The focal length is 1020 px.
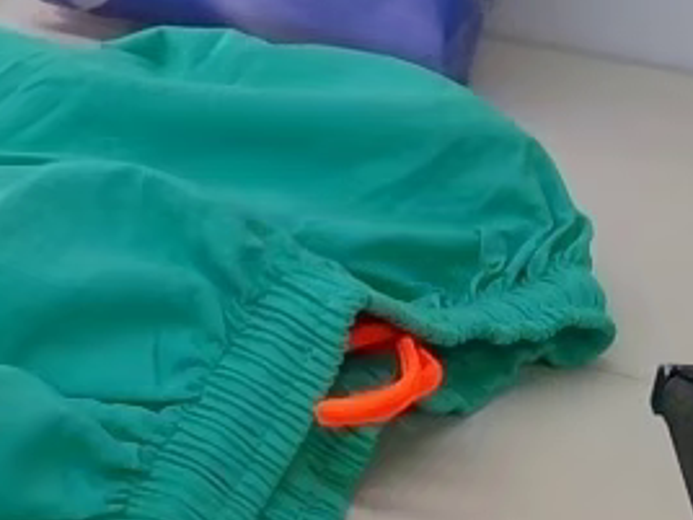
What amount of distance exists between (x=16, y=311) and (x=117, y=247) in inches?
1.24

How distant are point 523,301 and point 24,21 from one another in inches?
14.05

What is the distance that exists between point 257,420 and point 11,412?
0.055 metres

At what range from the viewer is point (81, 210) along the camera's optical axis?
0.254 m

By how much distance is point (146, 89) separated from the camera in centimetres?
33.0

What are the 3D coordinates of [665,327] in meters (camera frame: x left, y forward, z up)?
(-0.096, 0.326, -0.021)

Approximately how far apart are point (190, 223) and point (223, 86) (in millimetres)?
87

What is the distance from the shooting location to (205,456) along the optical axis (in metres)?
0.213

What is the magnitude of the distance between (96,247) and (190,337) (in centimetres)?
3.4

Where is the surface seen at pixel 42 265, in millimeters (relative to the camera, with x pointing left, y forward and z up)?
(74, 243, -1)

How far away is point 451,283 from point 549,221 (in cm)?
3.9

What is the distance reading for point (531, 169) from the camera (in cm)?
33.2

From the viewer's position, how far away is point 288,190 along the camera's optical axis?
1.058ft

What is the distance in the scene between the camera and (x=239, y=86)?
33.6cm

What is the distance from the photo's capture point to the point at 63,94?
12.92 inches

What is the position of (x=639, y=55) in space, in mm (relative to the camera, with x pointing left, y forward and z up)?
(-168, 623, 118)

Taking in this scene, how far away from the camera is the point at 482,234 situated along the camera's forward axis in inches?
12.68

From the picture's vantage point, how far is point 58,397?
207 millimetres
